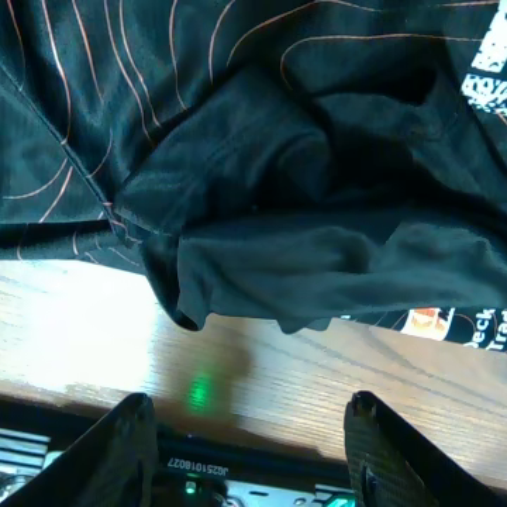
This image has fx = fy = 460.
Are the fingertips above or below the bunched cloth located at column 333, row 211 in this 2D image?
Below
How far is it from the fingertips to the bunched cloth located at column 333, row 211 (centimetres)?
9.9 centimetres
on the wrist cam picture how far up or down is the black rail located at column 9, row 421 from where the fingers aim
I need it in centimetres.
Down by 15.9 centimetres
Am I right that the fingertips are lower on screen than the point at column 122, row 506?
No
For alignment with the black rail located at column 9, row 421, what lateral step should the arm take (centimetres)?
Left by 16.0 centimetres
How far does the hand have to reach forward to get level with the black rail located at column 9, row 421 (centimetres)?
14.9 centimetres
